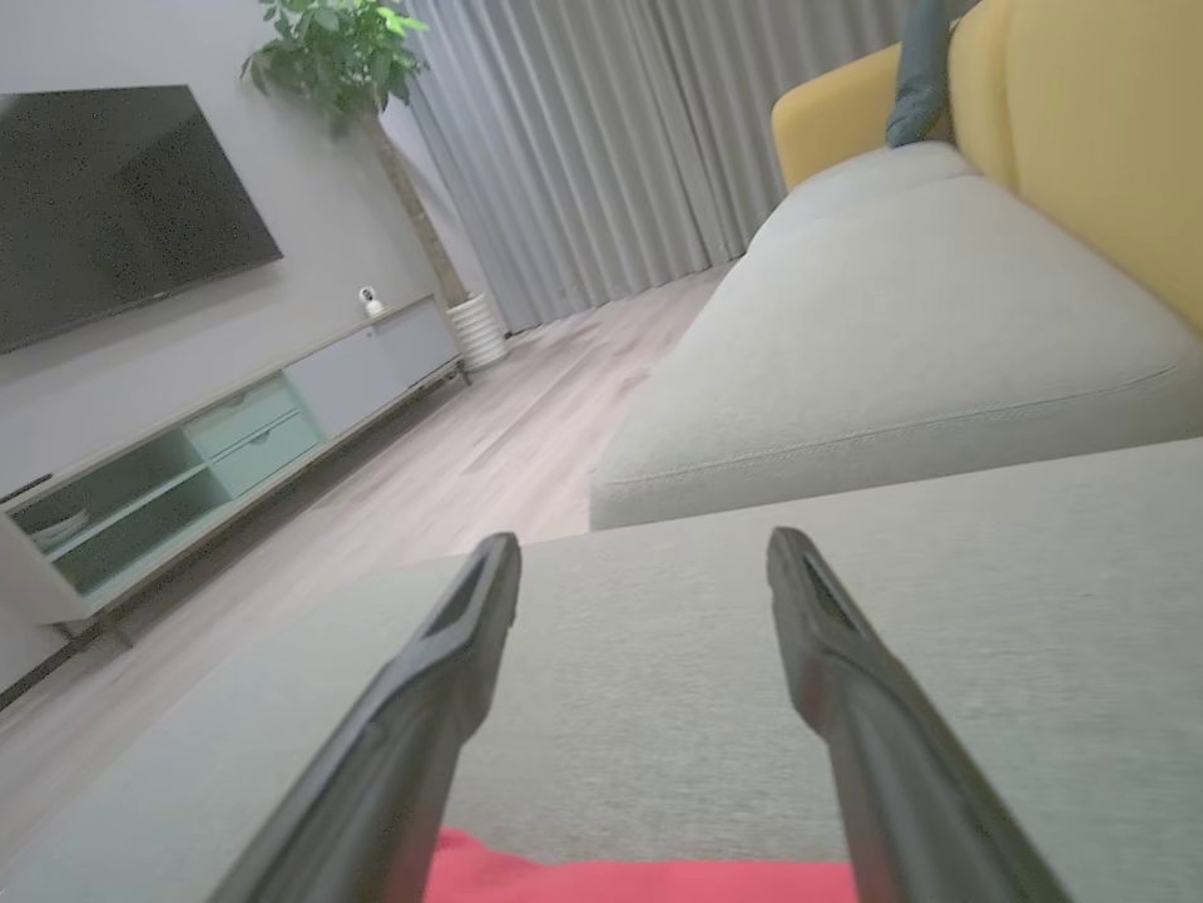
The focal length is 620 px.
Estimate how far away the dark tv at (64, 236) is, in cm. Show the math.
True size: about 77.6 cm
Endpoints: (16, 94), (93, 321)
Size in the image = sqrt((93 - 16)^2 + (321 - 94)^2) = 240 px
Depth = focal length * true size / size in the image = 620 * 77.6 / 240 = 200.5 cm
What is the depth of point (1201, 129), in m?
0.453
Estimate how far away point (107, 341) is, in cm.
205.3
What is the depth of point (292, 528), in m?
2.211
